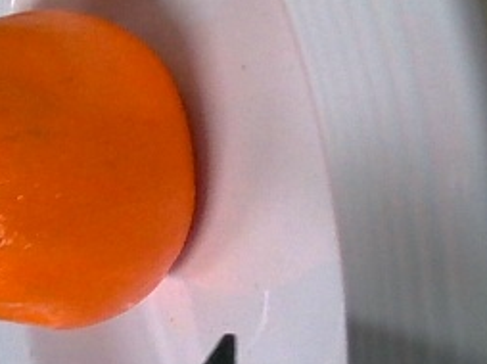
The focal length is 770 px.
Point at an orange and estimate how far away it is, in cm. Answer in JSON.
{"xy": [41, 119], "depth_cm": 15.1}
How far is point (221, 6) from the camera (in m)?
0.16
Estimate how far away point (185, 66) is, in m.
0.17
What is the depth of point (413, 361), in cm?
7.3
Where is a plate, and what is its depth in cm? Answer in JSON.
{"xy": [365, 253], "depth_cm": 7.8}
